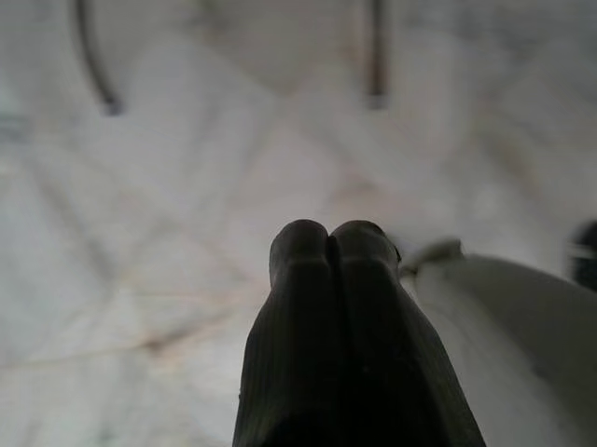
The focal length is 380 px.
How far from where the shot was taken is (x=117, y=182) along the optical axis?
2.292 feet

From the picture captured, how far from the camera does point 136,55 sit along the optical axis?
2.323 ft

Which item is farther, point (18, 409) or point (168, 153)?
point (18, 409)

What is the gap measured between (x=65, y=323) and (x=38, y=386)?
5.68 inches

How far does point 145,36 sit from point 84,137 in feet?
0.726

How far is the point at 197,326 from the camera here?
0.670 meters

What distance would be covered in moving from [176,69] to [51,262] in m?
0.437

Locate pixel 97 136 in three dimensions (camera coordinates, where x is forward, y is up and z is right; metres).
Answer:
(0.709, 0.161, -0.380)

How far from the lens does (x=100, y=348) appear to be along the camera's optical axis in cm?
72.0

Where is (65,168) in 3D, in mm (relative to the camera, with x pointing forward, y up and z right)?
(714, 102, -443)

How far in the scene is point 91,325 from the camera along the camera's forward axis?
71.9 cm

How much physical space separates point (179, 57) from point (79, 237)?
386 mm

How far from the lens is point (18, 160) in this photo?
72.9cm

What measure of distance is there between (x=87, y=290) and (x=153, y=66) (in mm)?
438

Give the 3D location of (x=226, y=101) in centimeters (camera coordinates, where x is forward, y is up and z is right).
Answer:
(68.3, 21.6, -13.4)

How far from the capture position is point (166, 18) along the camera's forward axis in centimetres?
70.6

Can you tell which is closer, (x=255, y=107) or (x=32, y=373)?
(x=255, y=107)

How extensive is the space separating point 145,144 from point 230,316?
1.141ft

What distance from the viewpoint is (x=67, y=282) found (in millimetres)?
723

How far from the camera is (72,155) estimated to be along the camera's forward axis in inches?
28.02
